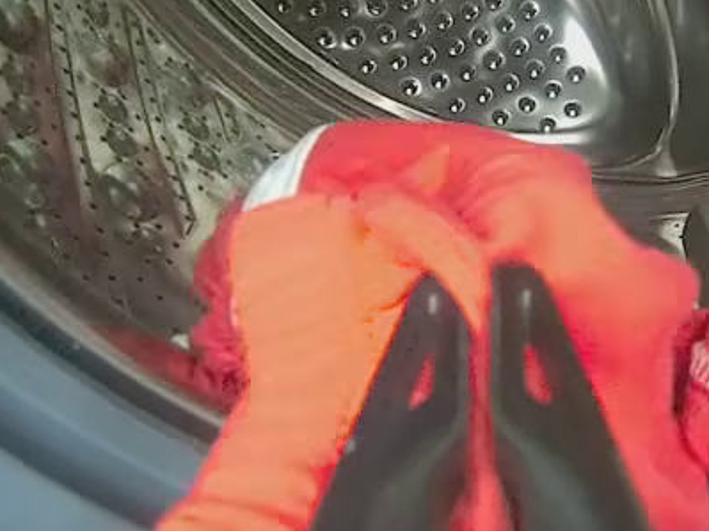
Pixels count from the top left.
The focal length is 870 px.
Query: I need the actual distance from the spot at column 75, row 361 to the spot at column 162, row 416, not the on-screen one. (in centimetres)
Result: 2.4
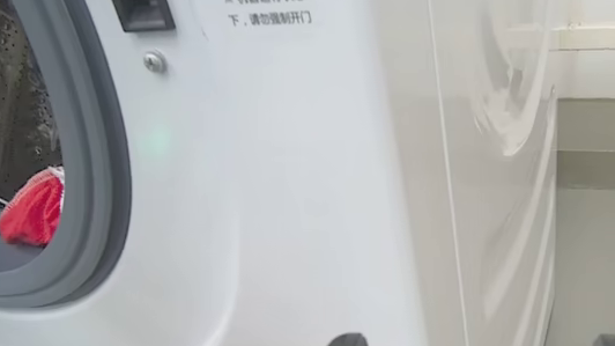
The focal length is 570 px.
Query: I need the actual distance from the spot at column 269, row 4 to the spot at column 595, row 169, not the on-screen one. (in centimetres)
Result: 92.9
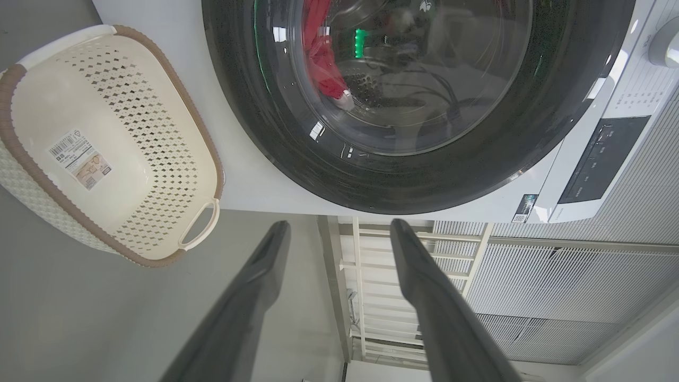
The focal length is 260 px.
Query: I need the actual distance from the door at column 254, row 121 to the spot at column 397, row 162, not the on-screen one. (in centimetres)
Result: 22.8
